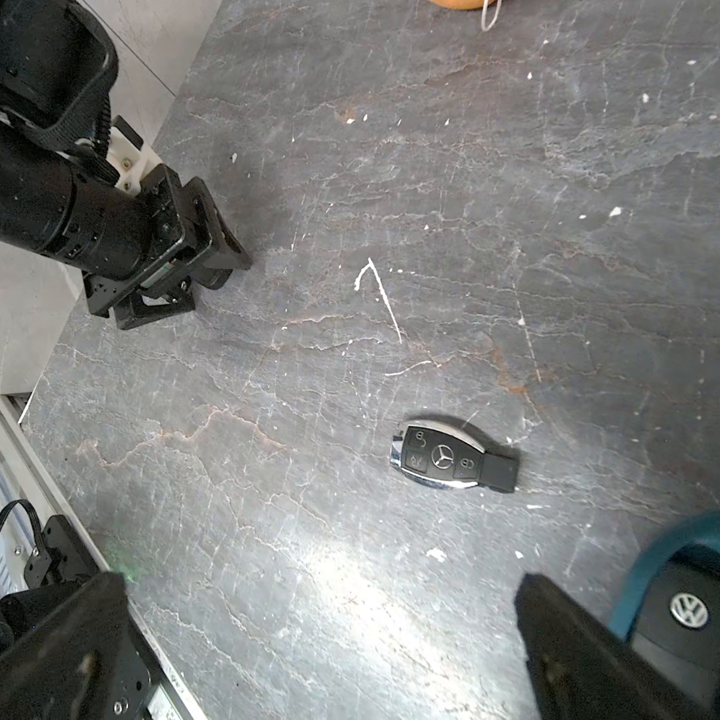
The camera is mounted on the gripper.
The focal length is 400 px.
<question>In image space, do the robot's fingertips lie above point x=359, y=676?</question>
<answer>Yes.</answer>
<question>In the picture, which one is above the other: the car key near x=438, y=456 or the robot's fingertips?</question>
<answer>The car key near x=438, y=456 appears above the robot's fingertips in the picture.</answer>
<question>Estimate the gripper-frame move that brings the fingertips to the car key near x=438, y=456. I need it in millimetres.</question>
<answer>Shift 65 mm to the right, 67 mm down and 129 mm forward.</answer>
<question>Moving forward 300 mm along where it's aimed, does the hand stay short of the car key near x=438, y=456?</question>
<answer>No</answer>
